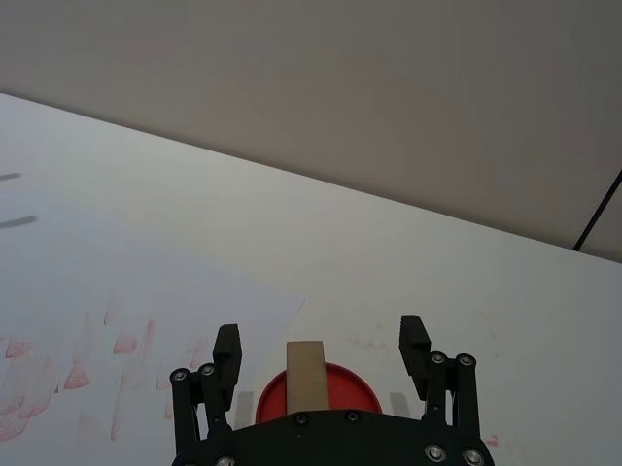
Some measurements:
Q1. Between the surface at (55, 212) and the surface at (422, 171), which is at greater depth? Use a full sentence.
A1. Of the two, the surface at (55, 212) and the surface at (422, 171), the farther is the surface at (422, 171).

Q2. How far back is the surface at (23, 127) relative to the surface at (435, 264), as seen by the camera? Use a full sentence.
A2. The front-to-back separation from the surface at (435, 264) back to the surface at (23, 127) is 4.0 inches.

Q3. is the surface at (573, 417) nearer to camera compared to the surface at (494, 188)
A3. Yes.

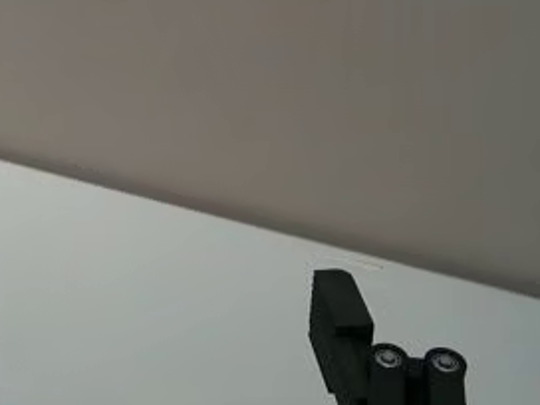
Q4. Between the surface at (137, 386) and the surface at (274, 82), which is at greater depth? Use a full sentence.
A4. Of the two, the surface at (137, 386) and the surface at (274, 82), the farther is the surface at (274, 82).

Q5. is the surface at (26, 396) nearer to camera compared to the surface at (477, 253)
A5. Yes.

